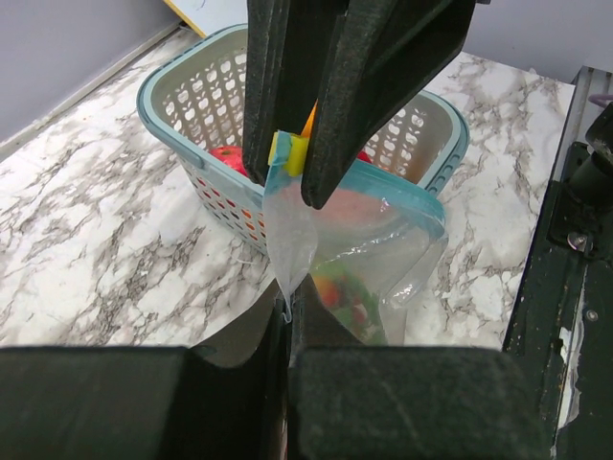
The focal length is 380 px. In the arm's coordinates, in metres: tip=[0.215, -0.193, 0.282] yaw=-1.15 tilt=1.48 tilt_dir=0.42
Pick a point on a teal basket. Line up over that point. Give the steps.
Teal basket: at (190, 103)
Spot straight below the gripper: (291, 281)
Error right in the picture ≈ -0.122 m
Error up in the picture ≈ 0.285 m
Picture right, in the arm's axes = (cos(yaw), sin(yaw)) = (cos(-1.15), sin(-1.15)) = (0.408, -0.913)
Picture up, in the arm's axes = (-sin(yaw), cos(yaw)) = (0.913, 0.408)
Move = error right × picture right + error up × picture up = -0.122 × (0.408, -0.913) + 0.285 × (0.913, 0.408) = (0.210, 0.228) m
New position = tip + move = (0.215, -0.193) + (0.210, 0.228) = (0.425, 0.035) m
Distance to move = √(0.210² + 0.228²) = 0.310 m
Lined up already (within 0.02 m)? 0.310 ≥ 0.02, so no
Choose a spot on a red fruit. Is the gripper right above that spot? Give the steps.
Red fruit: at (228, 153)
Spot straight below the gripper: (291, 281)
Error right in the picture ≈ -0.085 m
Error up in the picture ≈ 0.260 m
Picture right, in the arm's axes = (cos(yaw), sin(yaw)) = (cos(-1.15), sin(-1.15)) = (0.408, -0.913)
Picture up, in the arm's axes = (-sin(yaw), cos(yaw)) = (0.913, 0.408)
Move = error right × picture right + error up × picture up = -0.085 × (0.408, -0.913) + 0.260 × (0.913, 0.408) = (0.203, 0.184) m
New position = tip + move = (0.215, -0.193) + (0.203, 0.184) = (0.418, -0.009) m
Distance to move = √(0.203² + 0.184²) = 0.274 m
Lined up (within 0.02 m)? 0.274 ≥ 0.02, so no
